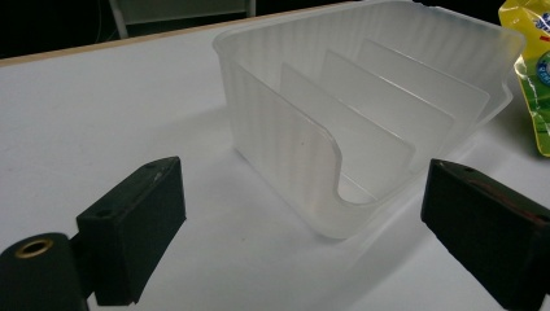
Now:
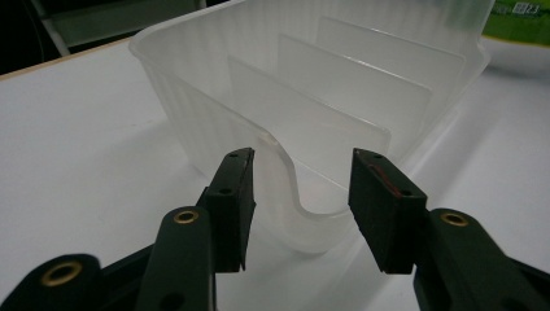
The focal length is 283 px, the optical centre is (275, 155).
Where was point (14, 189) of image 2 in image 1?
[165, 124]
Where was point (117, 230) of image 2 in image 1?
[248, 162]
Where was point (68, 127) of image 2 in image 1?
[193, 86]
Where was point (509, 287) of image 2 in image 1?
on the gripper
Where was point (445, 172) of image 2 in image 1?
[496, 166]
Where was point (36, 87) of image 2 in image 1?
[159, 52]
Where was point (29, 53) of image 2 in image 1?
[89, 25]
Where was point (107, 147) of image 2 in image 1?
[227, 105]
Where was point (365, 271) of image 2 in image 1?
hidden
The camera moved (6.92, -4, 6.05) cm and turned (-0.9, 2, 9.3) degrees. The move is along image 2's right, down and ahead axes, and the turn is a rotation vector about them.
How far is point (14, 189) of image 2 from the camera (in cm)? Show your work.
In image 1: (165, 124)
Lens distortion: small
With the camera's turn undone = (165, 124) rotated by (0.9, -2, -9.3) degrees = (149, 138)
Parallax in x = 149 - 14 = 135 px
Pixels from centre = 149 - 275 = -126 px
Depth = (focal length * move right - pixels from centre * move ahead) / parallax = (283 * 6.92 - (-126) * 6.05) / 135 = (1958.36 - (-762.3)) / 135 = 2720.66 / 135 = 20.2 cm
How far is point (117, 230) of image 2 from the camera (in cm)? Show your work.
In image 1: (248, 162)
Lens distortion: small
With the camera's turn undone = (248, 162) rotated by (0.9, -2, -9.3) degrees = (239, 163)
Parallax in x = 239 - 117 = 122 px
Pixels from centre = 239 - 275 = -36 px
Depth = (focal length * move right - pixels from centre * move ahead) / parallax = (283 * 6.92 - (-36) * 6.05) / 122 = (1958.36 - (-217.8)) / 122 = 2176.16 / 122 = 17.8 cm
